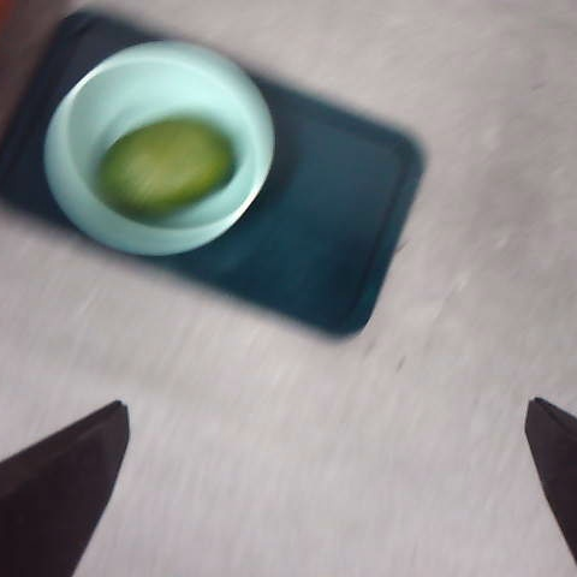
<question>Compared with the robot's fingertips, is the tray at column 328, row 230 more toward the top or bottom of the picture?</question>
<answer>top</answer>
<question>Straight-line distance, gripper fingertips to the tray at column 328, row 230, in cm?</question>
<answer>about 26.4 cm</answer>
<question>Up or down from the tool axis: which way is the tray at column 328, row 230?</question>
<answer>down</answer>
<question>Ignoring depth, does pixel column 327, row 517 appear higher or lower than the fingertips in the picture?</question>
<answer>lower</answer>
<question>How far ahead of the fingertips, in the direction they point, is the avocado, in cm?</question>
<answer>about 21.8 cm</answer>
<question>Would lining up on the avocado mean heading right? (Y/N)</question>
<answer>N</answer>
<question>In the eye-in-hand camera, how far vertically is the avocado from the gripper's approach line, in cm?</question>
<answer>up: 2.4 cm</answer>
